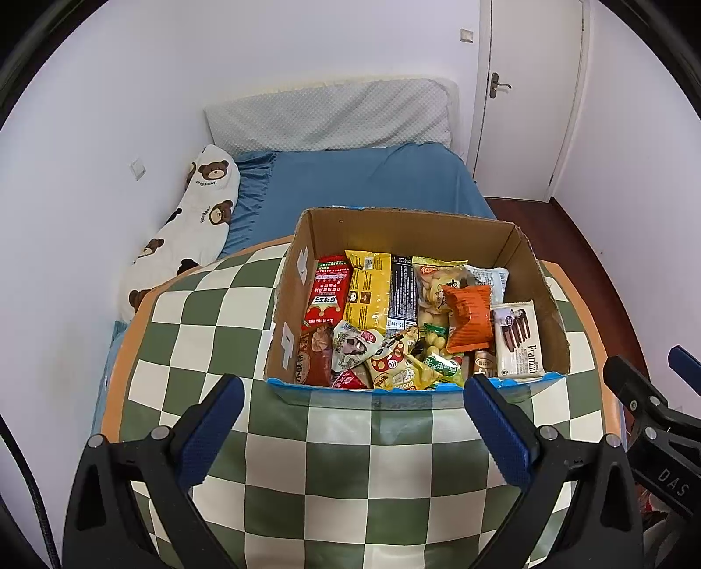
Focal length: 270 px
How far is it from the spot at (x=528, y=112) over to the spot at (x=195, y=475) (mm)? Roughly is fine. Return JSON. Answer: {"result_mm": 2271}
How far is it from the spot at (x=314, y=201) over to the spot at (x=562, y=205) (mm)? Roughly is fine. Return JSON. Answer: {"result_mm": 2154}
How far is it from the spot at (x=280, y=217) over to the spot at (x=204, y=387) (mm)? Roughly is fine. Return JSON. Answer: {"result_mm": 928}
Order the spot at (x=195, y=475) and the spot at (x=280, y=217) by distance to the camera: which is closest? Return JSON. Answer: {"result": "spot at (x=195, y=475)"}
The spot at (x=204, y=387) and the spot at (x=562, y=205): how much farther off is the second one (mm)? Roughly is fine. Return JSON. Answer: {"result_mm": 1409}
Which one is less deep in the scene, the spot at (x=308, y=309) or the spot at (x=528, y=112)? Return JSON. Answer: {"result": "spot at (x=308, y=309)"}
